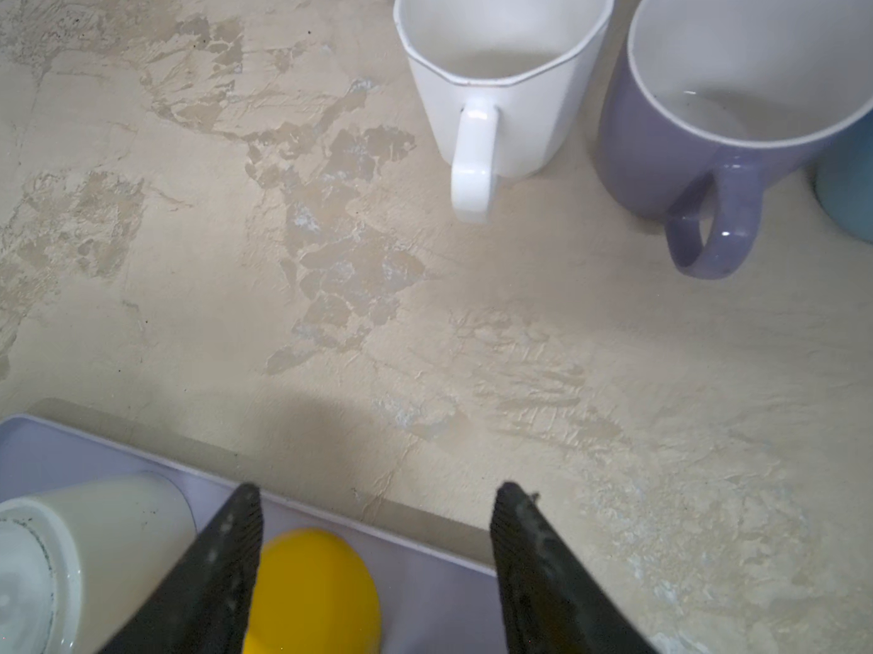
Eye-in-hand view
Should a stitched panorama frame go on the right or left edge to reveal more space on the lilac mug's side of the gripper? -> right
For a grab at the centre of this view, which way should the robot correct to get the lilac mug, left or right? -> right
